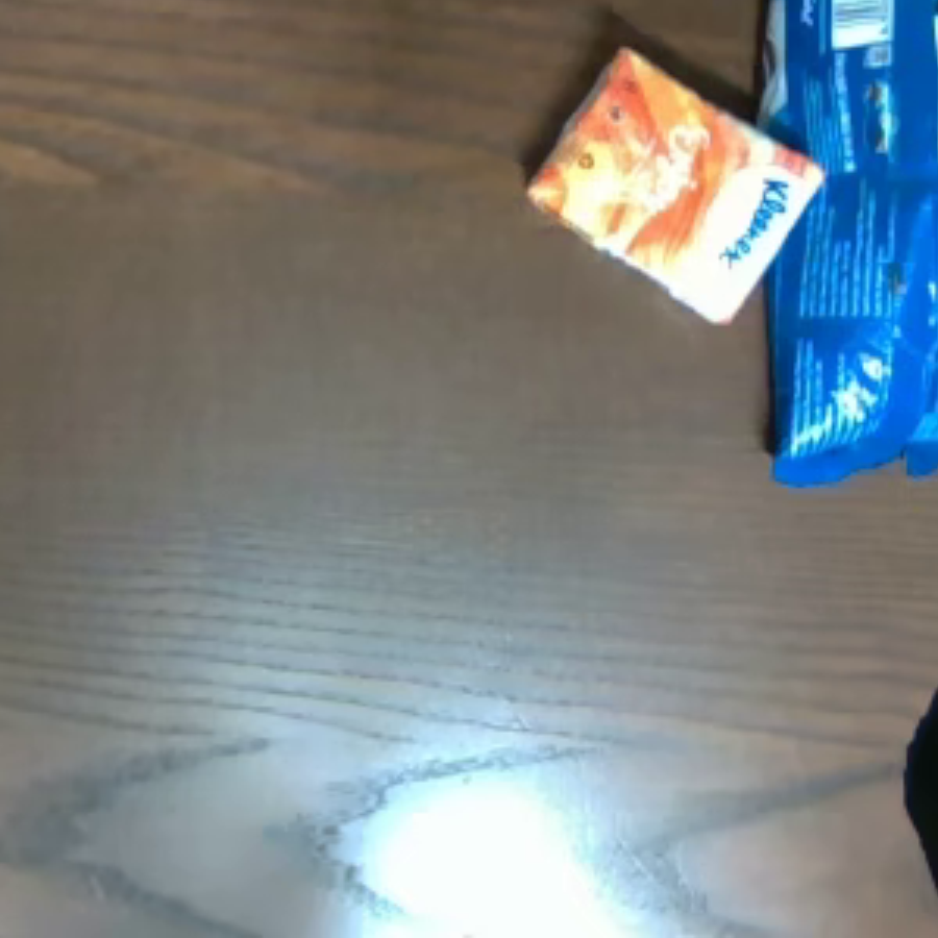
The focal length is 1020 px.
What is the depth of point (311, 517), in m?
0.332
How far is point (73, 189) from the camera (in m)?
0.330
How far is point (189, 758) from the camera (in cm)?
33.5
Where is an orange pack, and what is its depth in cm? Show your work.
Position in the image: (667, 176)
Endpoints: (572, 118), (774, 249)
Size in the image = √((774 - 572)² + (249 - 118)²) = 241 px
True size ≈ 7.1 cm
Depth = focal length × true size / size in the image = 1020 × 7.1 / 241 = 30.0 cm
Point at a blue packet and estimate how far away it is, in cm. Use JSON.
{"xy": [861, 279], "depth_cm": 29.7}
